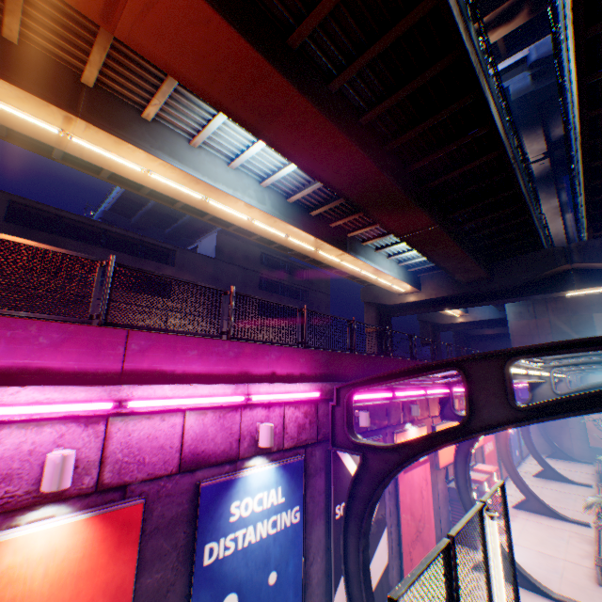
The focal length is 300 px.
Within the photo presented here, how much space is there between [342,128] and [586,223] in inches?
687

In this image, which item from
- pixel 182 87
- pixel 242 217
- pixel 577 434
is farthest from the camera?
pixel 577 434

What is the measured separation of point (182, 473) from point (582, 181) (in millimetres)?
19406

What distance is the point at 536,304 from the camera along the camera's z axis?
2911 centimetres

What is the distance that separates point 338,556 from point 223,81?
1235 centimetres

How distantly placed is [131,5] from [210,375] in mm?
7809

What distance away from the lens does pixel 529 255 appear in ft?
71.1

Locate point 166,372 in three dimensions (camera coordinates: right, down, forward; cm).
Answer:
(-233, 124, 524)

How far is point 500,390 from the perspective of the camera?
5.02 meters

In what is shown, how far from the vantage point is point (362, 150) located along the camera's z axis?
1046 centimetres

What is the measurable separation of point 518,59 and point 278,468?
1371 inches

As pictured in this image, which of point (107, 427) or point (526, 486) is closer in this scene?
point (107, 427)

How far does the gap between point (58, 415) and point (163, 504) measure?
7.28ft

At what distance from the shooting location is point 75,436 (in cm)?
417

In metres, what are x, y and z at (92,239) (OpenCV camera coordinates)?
(-16.47, -4.87, 23.80)

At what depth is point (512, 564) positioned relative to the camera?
454 centimetres

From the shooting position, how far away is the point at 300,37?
26.1 ft

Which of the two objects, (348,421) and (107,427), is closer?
(107,427)

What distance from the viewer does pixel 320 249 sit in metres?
18.3

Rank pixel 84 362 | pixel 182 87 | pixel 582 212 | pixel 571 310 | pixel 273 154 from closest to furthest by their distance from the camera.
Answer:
pixel 84 362
pixel 182 87
pixel 273 154
pixel 582 212
pixel 571 310

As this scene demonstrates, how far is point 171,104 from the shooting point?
10430mm

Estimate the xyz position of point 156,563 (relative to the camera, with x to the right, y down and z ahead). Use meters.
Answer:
(-2.24, 4.08, 4.68)
